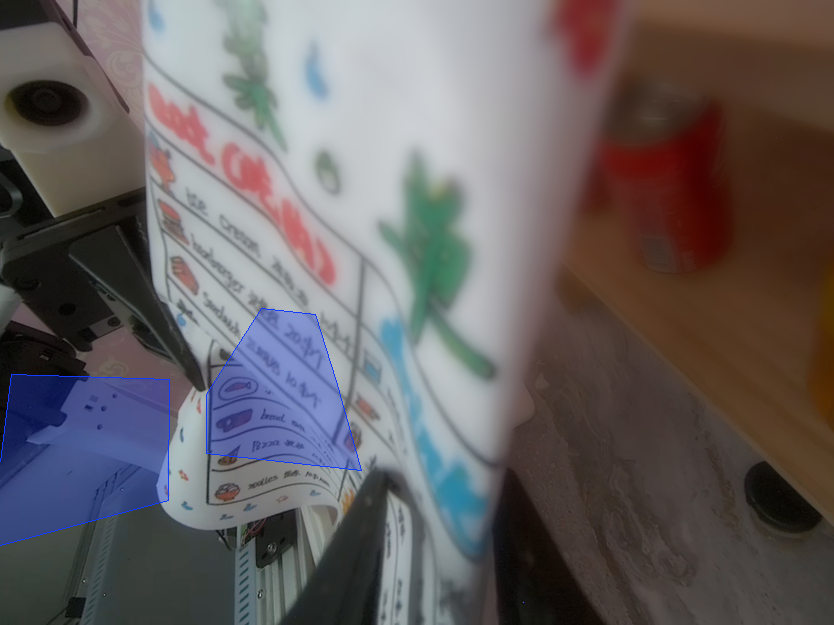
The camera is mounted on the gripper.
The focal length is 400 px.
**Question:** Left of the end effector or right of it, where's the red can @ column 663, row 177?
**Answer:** Right.

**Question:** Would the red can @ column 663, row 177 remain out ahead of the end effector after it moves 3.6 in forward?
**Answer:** Yes.

